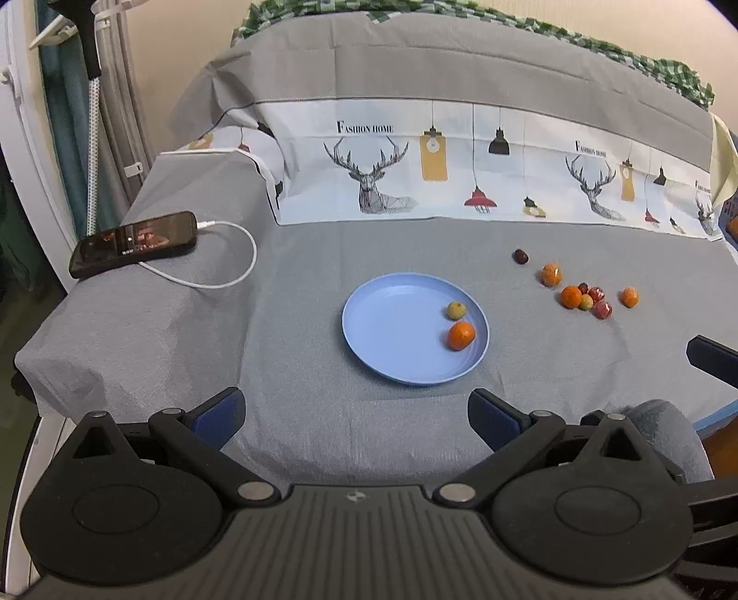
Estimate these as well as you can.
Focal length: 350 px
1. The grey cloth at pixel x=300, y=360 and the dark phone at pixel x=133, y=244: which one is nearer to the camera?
The dark phone.
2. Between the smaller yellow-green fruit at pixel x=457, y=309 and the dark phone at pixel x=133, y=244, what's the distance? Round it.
42 cm.
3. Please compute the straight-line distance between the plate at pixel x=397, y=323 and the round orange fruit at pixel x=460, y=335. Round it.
9 cm.
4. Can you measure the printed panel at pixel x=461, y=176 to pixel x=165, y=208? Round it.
62 cm.
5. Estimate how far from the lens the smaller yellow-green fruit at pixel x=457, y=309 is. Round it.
47 cm.
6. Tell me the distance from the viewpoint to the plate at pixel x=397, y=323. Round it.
47 cm.
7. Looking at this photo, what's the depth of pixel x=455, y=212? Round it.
69 cm.
